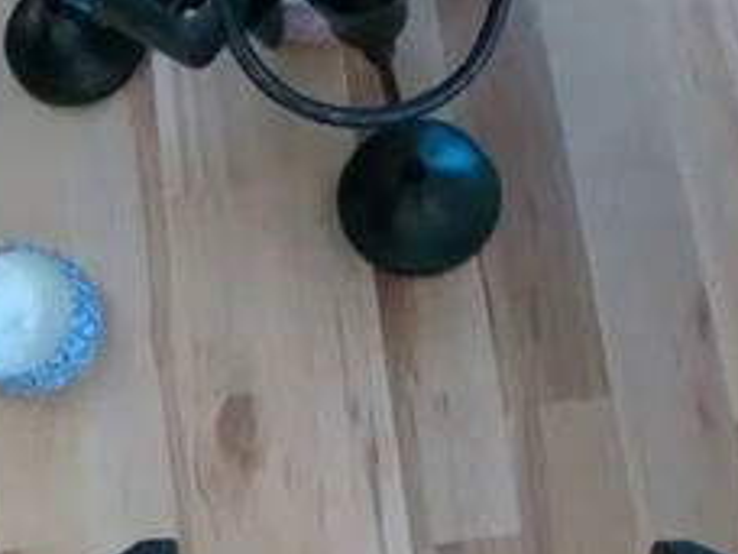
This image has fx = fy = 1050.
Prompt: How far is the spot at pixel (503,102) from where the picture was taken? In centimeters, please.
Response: 47 cm

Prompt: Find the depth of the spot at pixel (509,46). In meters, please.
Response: 0.48 m

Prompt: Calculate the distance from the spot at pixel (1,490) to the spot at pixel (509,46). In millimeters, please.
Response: 294 mm

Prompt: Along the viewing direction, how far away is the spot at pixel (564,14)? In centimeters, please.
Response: 48 cm

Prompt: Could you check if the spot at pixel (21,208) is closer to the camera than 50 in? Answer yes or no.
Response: yes

